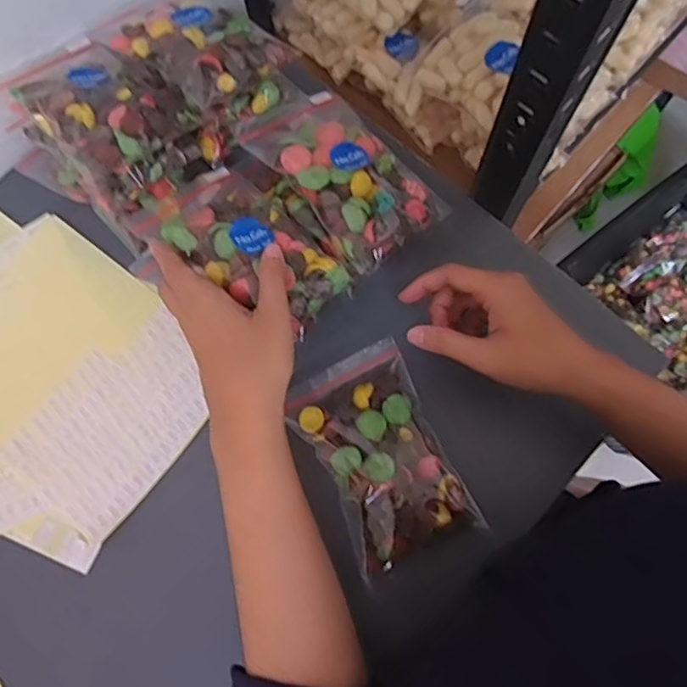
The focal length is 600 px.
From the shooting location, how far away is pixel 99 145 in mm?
386

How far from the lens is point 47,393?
1.474ft

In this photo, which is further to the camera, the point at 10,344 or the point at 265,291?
the point at 10,344

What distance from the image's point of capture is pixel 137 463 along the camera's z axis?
0.437 meters

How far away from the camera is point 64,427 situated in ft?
1.455

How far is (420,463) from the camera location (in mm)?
404

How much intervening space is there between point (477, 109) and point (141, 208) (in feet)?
0.883

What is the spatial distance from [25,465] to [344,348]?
0.818ft

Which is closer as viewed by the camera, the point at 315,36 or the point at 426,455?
the point at 426,455

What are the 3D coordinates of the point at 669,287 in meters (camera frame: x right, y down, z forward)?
(0.708, -0.122, 1.293)

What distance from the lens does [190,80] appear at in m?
0.406

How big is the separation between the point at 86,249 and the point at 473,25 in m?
0.356

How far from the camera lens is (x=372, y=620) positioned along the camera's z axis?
1.201ft

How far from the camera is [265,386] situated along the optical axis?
0.331 m

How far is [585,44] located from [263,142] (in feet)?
0.733

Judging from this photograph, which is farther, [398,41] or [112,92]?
[398,41]

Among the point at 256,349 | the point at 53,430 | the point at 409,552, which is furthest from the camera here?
the point at 53,430

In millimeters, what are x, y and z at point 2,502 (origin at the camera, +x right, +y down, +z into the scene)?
(-247, 115, 431)

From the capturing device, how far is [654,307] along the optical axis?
1.296m

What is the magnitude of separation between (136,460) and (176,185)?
0.213 m

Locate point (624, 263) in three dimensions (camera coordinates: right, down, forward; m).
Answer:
(0.620, -0.177, 1.312)

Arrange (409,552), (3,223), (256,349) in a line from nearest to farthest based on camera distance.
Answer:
(256,349) → (409,552) → (3,223)

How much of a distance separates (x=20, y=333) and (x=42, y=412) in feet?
0.223
